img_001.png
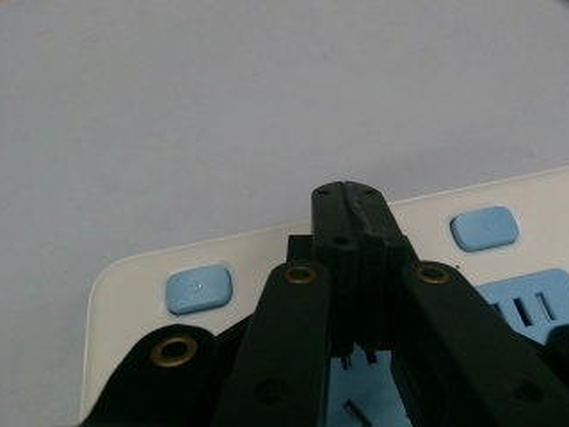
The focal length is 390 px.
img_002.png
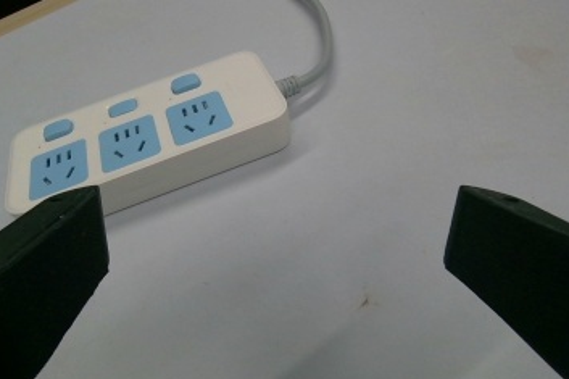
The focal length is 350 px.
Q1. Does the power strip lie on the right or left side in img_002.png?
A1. left

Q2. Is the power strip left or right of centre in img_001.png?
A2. right

